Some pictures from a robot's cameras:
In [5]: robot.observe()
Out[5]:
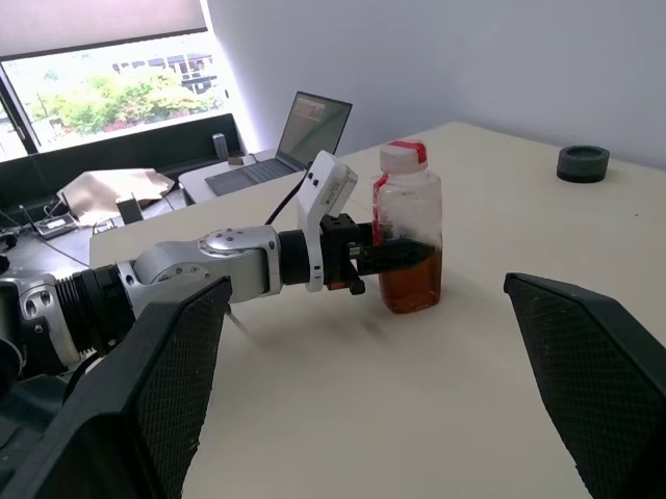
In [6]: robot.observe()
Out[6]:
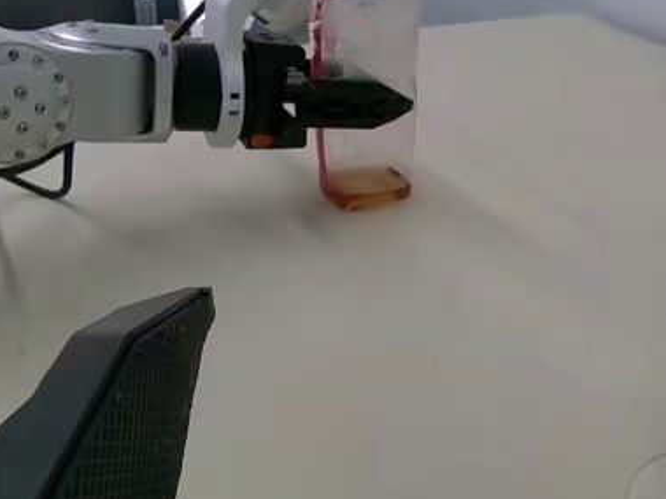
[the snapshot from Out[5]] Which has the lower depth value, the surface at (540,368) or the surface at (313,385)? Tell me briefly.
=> The nearer one is the surface at (540,368).
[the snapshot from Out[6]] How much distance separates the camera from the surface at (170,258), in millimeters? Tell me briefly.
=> I'd estimate 406mm.
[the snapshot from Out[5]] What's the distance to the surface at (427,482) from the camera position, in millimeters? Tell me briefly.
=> Somewhere near 261mm.
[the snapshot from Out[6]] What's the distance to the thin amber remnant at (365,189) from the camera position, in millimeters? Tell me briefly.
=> About 442mm from the camera.
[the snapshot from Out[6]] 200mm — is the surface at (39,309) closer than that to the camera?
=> No.
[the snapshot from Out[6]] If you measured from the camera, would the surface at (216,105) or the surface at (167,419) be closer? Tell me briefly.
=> The nearer one is the surface at (167,419).
